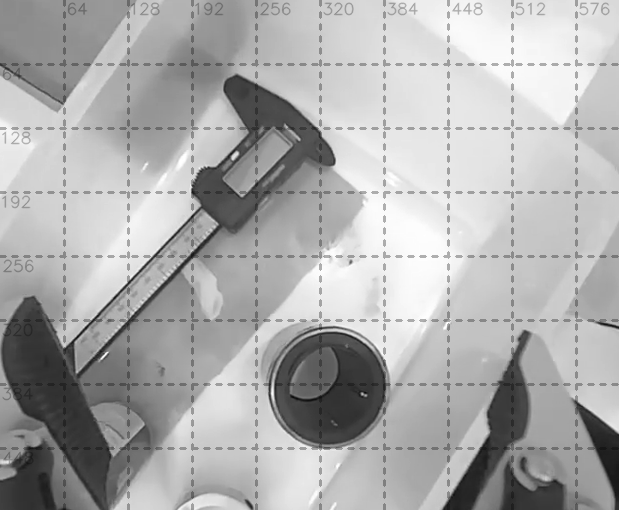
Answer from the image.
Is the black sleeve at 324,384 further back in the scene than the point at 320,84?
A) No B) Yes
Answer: A)
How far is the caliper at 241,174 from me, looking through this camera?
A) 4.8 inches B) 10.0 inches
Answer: B)
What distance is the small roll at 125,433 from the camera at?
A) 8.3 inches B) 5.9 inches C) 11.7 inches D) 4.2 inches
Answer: A)
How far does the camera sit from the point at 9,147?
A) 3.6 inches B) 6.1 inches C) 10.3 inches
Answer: C)
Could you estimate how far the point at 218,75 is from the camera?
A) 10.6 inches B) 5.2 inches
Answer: A)
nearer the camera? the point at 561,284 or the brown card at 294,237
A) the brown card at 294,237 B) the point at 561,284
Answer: B)
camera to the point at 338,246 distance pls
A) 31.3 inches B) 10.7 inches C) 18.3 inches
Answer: B)
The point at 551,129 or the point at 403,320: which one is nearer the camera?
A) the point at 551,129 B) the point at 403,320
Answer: A)
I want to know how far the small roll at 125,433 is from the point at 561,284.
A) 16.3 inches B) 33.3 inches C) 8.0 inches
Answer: C)
